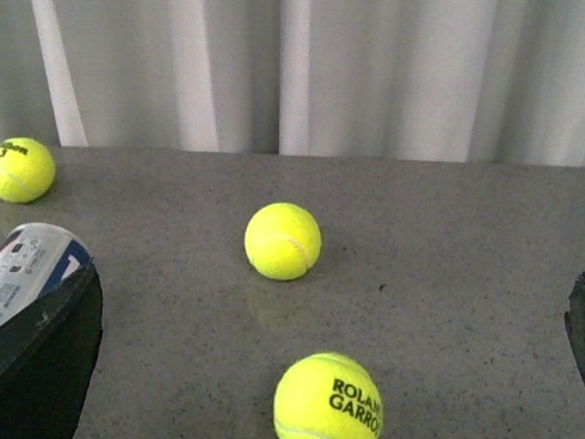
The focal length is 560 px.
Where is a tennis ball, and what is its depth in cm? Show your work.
Pixel: (327, 403)
Endpoints: (274, 411), (382, 411)
Span in pixels = 382 - 274 = 108 px
Real span ≈ 6.5 cm
Distance from the camera = focal length * real span / span in pixels = 560 * 6.5 / 108 = 33.7 cm
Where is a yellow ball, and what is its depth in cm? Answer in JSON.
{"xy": [18, 169], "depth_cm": 56.4}
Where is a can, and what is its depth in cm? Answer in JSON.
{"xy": [37, 255], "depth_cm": 41.9}
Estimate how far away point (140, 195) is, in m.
0.614
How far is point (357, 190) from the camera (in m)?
0.629
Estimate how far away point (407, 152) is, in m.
0.703
